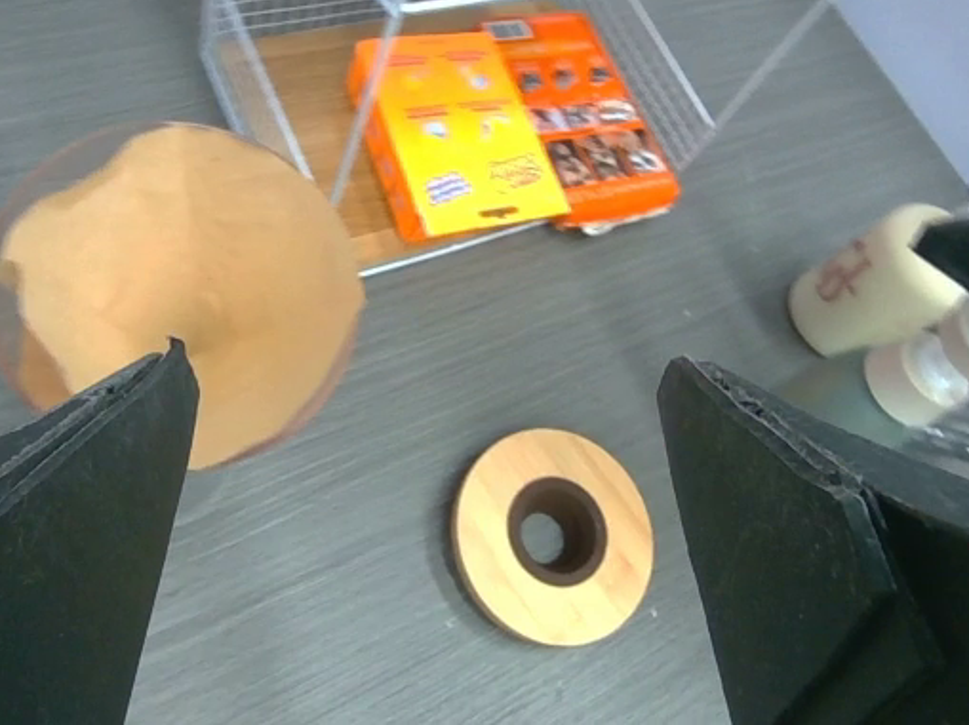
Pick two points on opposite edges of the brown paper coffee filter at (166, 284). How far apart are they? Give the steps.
Actual span: about 10.0 cm
Edge pixels: (91, 173), (271, 440)
Apparent span = sqrt((271 - 91)^2 + (440 - 173)^2) = 322 px
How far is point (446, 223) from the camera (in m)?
0.50
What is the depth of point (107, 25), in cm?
56.4
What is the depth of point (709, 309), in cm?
60.6
